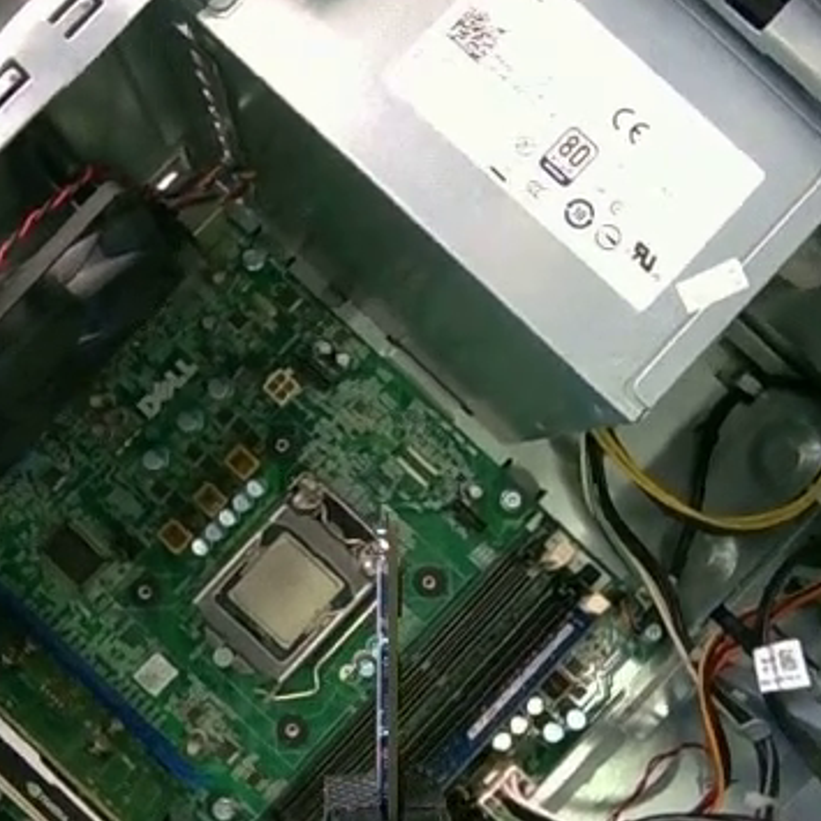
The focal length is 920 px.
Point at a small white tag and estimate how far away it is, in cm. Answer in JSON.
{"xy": [701, 290], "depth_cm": 20.3}
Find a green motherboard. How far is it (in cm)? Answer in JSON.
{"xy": [146, 602], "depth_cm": 34.1}
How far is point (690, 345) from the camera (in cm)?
20.2
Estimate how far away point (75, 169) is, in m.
0.21
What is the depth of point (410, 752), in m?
0.34
